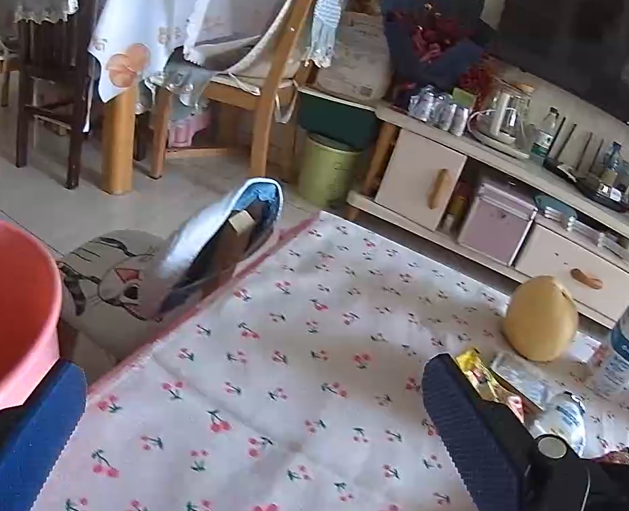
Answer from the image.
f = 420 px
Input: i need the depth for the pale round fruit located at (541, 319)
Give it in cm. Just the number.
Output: 35.7
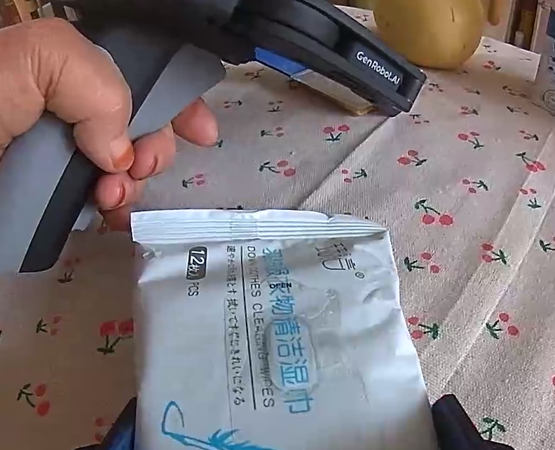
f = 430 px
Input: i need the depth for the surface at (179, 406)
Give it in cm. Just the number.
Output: 10.2
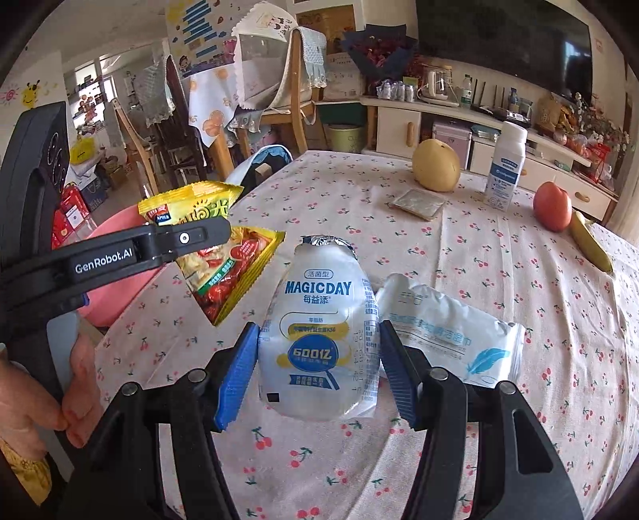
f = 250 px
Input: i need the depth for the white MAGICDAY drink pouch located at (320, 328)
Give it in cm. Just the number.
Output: 10.9
